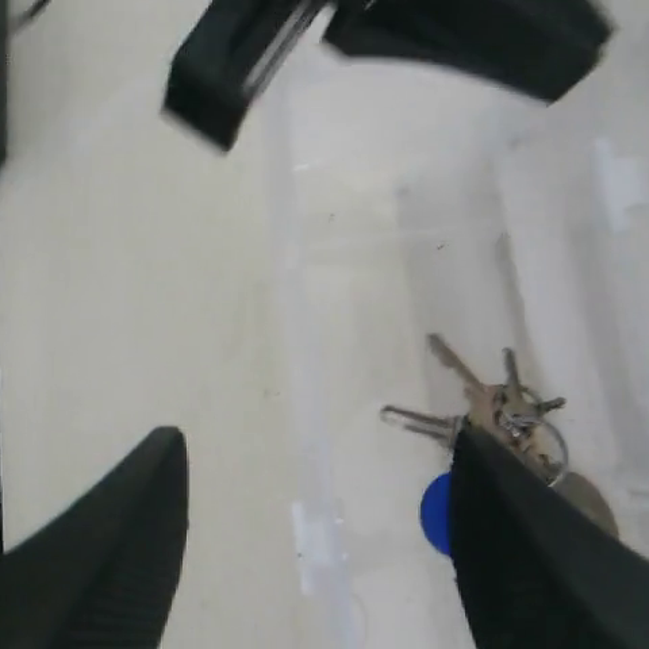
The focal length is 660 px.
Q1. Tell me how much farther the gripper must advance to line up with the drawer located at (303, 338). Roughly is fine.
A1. 22cm

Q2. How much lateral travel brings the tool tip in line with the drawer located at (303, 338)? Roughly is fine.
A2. Left 1cm

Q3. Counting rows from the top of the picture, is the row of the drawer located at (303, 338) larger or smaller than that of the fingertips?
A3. Smaller

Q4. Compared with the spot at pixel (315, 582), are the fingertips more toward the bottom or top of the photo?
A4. Top

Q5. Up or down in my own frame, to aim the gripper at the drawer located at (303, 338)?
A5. Down

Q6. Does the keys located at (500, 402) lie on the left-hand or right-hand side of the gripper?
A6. Right

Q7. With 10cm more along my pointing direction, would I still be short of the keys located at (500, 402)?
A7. Yes

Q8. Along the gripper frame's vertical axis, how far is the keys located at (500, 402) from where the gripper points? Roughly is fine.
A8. Down 11cm

